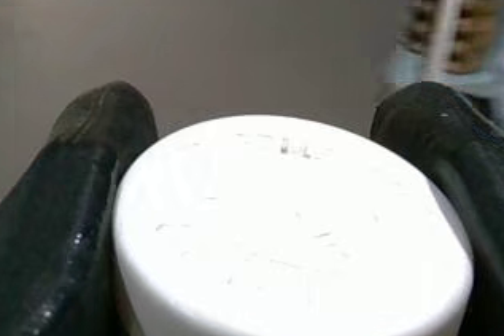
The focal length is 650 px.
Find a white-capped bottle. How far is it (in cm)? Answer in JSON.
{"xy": [290, 257], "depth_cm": 6.1}
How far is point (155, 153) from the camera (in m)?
0.075
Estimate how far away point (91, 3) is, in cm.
35.5
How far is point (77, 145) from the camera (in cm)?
7.7
